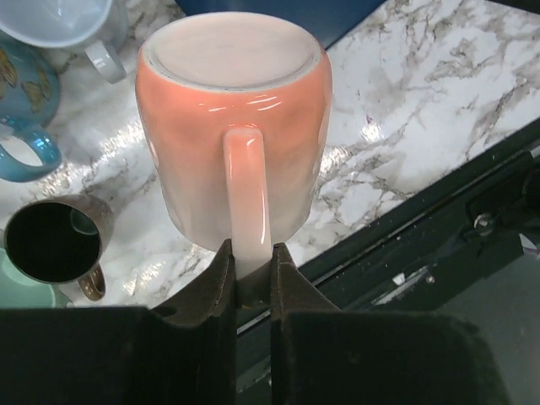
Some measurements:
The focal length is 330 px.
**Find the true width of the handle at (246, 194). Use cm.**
1.4 centimeters

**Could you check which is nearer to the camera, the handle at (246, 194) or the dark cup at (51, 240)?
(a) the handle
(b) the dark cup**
(a)

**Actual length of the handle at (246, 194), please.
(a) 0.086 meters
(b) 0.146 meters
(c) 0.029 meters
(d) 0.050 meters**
(d)

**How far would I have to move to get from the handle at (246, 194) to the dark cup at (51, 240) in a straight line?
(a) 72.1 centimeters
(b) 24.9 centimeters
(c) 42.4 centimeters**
(b)

